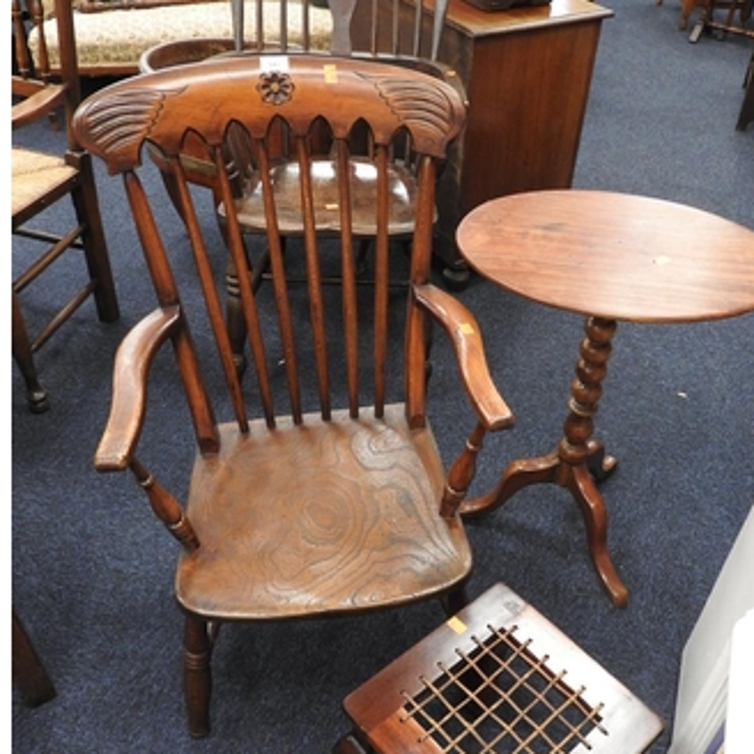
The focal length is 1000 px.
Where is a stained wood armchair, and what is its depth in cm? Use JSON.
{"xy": [316, 350], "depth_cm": 173.5}
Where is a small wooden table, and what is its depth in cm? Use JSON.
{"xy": [610, 288], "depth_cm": 170.2}
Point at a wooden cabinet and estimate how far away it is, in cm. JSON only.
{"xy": [509, 99], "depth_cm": 250.9}
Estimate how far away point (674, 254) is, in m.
1.792
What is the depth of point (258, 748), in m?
1.764
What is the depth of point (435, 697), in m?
1.499
